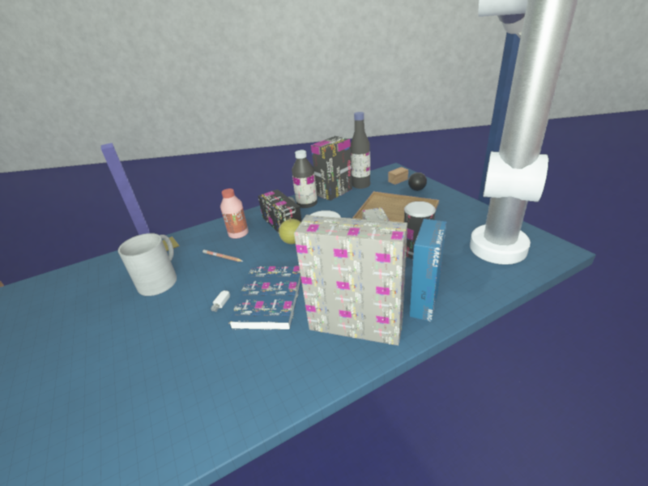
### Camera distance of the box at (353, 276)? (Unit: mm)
576 mm

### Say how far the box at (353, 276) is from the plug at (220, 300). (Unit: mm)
325 mm

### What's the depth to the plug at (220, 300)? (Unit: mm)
753 mm

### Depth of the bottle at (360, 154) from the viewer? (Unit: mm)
1104 mm

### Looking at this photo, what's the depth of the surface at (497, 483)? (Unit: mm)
1033 mm

